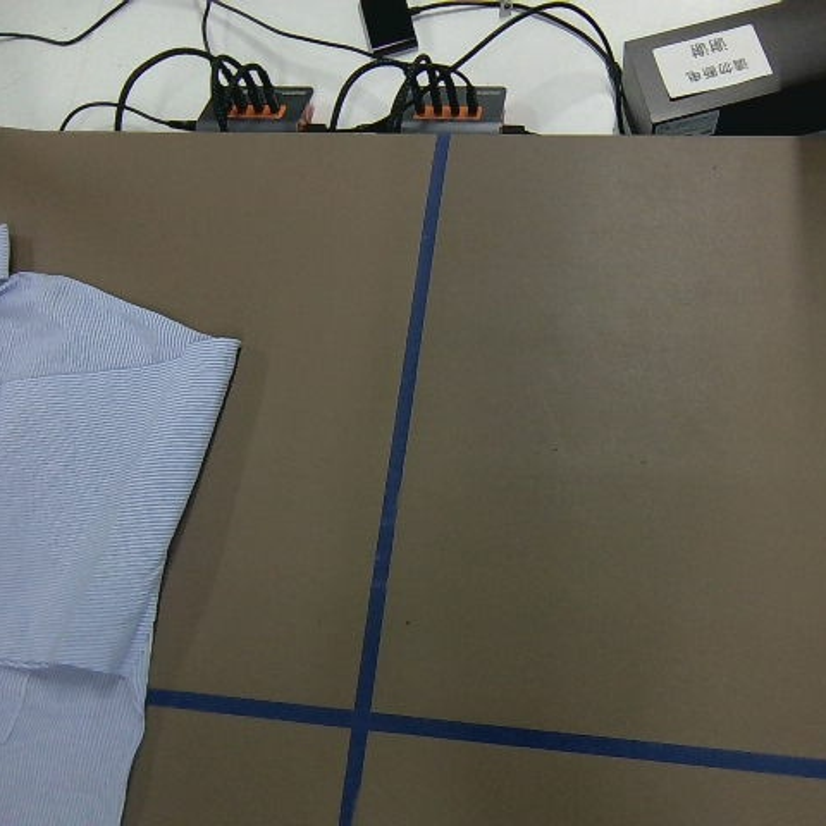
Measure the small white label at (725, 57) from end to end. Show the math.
Real size ≈ 7.9 cm
Opposite edges: (663, 75), (762, 48)
Apparent size = √((762 − 663)² + (75 − 48)²) = 103 px
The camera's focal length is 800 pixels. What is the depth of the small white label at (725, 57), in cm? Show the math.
Distance = focal length × real size ÷ apparent size = 800 × 7.9 ÷ 103 = 61.4 cm
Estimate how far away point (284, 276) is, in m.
0.56
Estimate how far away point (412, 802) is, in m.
0.45
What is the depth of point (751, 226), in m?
0.53
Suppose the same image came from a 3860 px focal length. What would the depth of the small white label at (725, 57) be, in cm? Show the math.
Distance = focal length × real size ÷ apparent size = 3860 × 7.9 ÷ 103 = 296.1 cm
